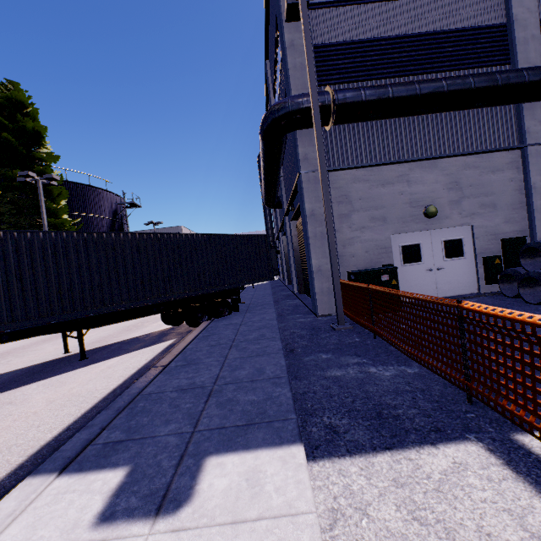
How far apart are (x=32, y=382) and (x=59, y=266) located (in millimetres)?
2934

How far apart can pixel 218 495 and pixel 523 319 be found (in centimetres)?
310

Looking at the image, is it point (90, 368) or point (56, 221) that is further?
point (56, 221)

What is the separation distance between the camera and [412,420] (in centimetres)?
316

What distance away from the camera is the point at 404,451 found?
2.69 meters

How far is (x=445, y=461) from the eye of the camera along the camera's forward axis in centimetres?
250

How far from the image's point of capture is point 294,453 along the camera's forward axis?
265 centimetres

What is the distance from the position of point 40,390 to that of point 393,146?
40.7 ft

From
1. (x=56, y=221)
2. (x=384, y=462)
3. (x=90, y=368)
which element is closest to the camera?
(x=384, y=462)

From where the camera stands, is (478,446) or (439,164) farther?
(439,164)

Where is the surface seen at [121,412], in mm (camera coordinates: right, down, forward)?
(-2172, 2061, 3938)

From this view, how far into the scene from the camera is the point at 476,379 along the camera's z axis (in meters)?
3.23

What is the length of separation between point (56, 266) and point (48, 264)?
0.56 feet

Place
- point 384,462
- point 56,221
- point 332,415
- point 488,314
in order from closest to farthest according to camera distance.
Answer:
point 384,462 < point 488,314 < point 332,415 < point 56,221

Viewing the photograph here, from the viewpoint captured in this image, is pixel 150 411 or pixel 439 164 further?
pixel 439 164

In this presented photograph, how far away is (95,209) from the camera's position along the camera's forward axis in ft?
89.9

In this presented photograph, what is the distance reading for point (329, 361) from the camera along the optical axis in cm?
530

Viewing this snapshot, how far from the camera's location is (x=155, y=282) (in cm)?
929

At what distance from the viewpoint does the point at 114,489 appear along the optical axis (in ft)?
8.12

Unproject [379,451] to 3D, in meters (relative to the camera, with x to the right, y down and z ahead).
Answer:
(1.10, 1.83, 2.73)

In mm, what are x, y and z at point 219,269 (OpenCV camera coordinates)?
(-2176, -54, 11508)

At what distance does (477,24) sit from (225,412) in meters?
14.6

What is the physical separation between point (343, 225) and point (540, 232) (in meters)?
6.94
